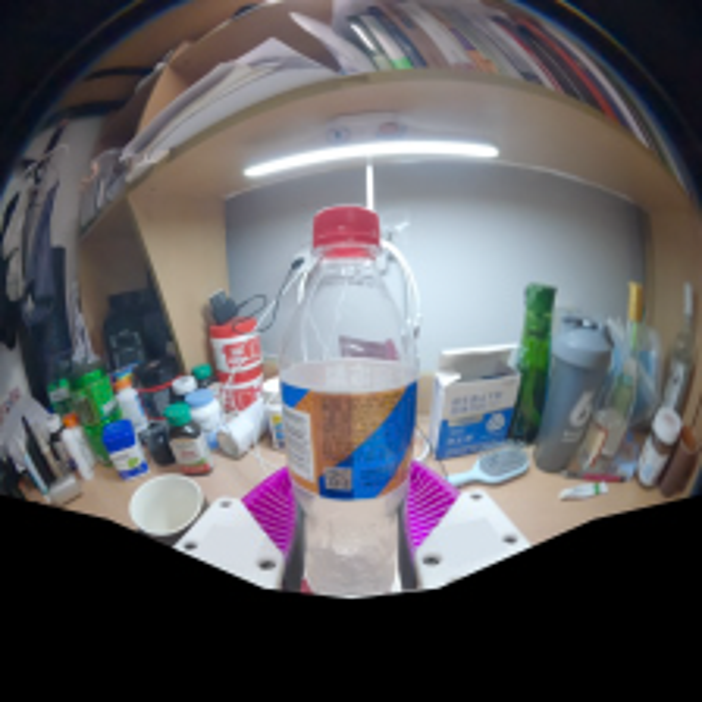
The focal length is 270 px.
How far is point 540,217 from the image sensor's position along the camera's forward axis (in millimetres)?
443

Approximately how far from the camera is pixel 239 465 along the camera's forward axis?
381 mm

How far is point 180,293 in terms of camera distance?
433mm

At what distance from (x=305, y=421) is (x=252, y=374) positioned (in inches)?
18.67

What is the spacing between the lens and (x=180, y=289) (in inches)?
17.04

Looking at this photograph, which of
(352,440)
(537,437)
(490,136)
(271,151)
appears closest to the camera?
(352,440)

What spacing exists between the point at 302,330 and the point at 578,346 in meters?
0.322

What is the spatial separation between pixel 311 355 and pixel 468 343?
567 millimetres

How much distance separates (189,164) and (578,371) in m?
0.590

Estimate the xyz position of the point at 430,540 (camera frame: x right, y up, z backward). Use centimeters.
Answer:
(2.4, -5.9, -6.6)

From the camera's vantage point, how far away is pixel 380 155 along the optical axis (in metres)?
0.381

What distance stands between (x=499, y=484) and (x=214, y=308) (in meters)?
0.560

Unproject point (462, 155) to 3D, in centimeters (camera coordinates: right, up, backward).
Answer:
(19.3, 34.3, -36.0)

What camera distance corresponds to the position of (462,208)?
49.8 centimetres

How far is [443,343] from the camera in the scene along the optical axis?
0.599 metres

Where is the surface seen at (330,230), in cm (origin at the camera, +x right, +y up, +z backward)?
(-0.8, 4.2, -9.1)

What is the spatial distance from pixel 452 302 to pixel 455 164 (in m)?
0.319

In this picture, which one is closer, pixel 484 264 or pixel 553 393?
pixel 553 393

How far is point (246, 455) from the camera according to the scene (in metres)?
0.404

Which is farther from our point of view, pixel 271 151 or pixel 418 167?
pixel 418 167

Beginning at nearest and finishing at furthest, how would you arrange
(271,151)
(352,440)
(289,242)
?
1. (352,440)
2. (271,151)
3. (289,242)

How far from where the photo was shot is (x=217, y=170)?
0.328m

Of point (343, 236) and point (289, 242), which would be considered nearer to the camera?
point (343, 236)
